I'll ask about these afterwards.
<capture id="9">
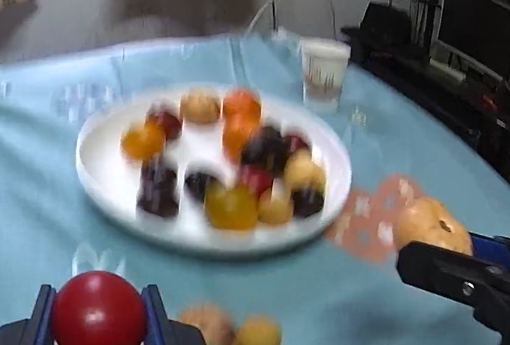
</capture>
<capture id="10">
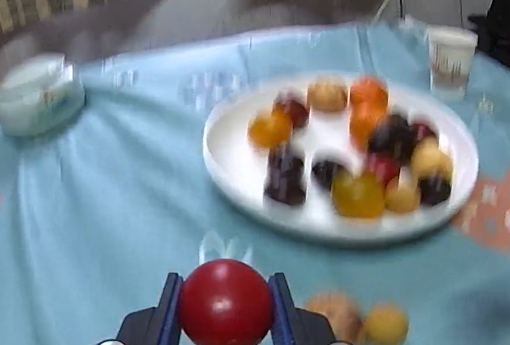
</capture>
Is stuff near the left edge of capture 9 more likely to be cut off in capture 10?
No.
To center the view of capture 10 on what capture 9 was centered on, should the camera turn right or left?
Right.
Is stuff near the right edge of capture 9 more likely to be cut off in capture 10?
Yes.
